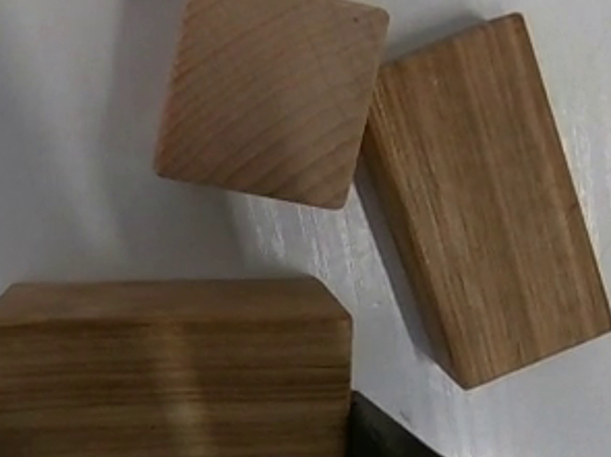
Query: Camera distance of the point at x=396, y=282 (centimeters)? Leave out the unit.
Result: 15.8
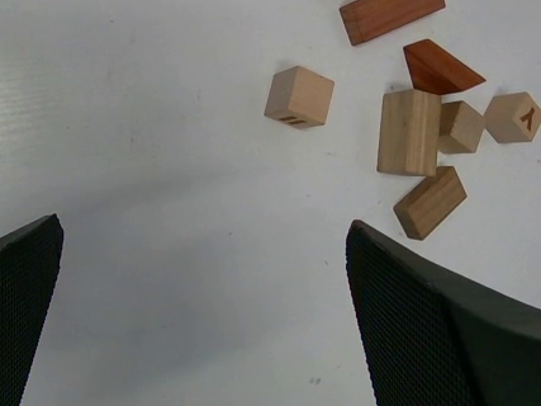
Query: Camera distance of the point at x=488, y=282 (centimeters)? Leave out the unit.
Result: 44.9
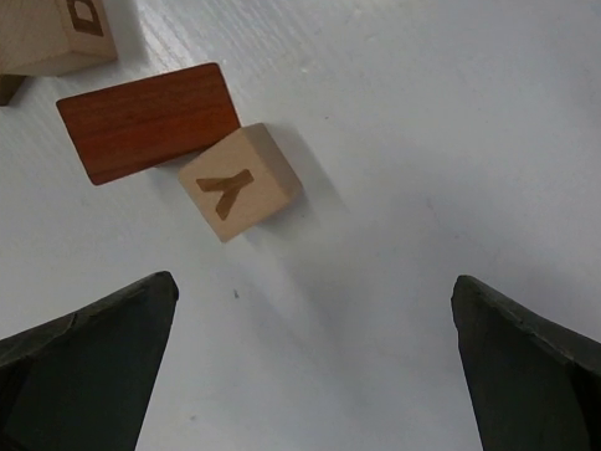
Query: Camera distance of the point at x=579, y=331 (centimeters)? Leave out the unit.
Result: 19.2
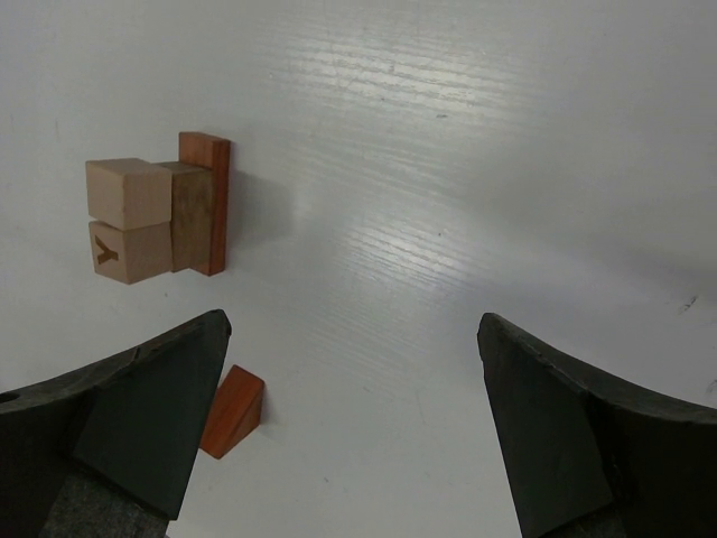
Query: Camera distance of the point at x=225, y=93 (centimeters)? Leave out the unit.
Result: 26.3
